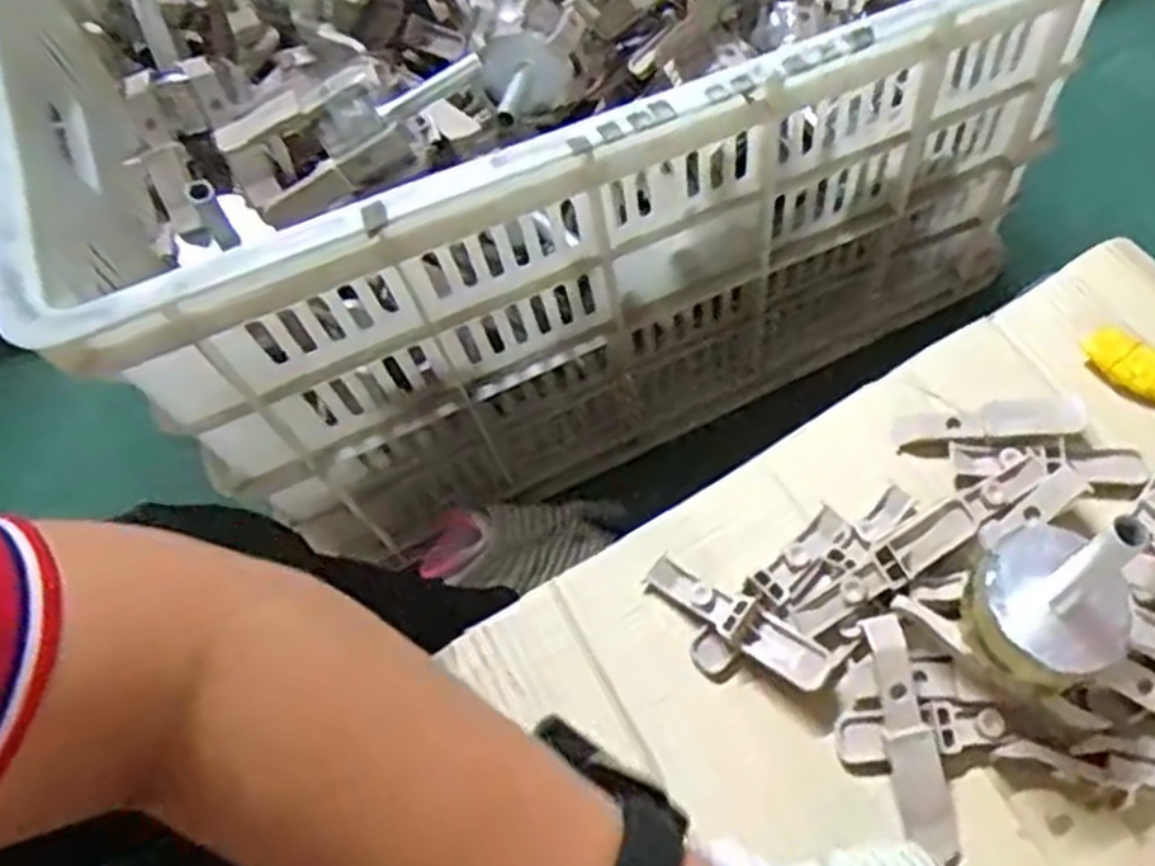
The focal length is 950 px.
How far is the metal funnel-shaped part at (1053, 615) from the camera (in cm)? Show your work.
Opposite edges: (961, 604), (1133, 605)
True size ≈ 7.1 cm
Apparent size = √((1133 − 961)² + (605 − 604)²) = 172 px
Distance from the camera = focal length × true size ÷ apparent size = 950 × 7.1 ÷ 172 = 39.2 cm
